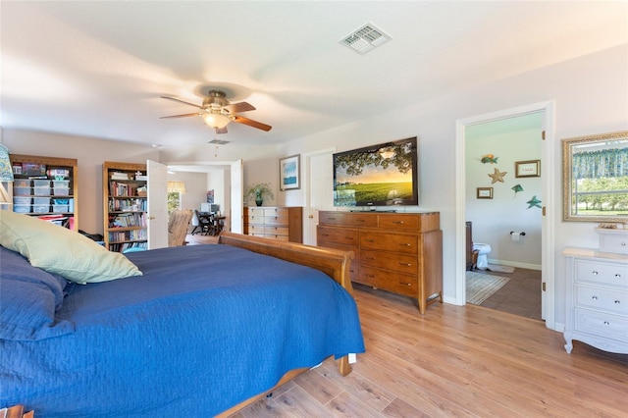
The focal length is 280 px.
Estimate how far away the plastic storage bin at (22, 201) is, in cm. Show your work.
Edges: (13, 200), (31, 200)
Actual size ≈ 28.0 cm
Size in pixels = 31 - 13 = 18 px
Distance = focal length * actual size / size in pixels = 280 * 28.0 / 18 = 435.6 cm
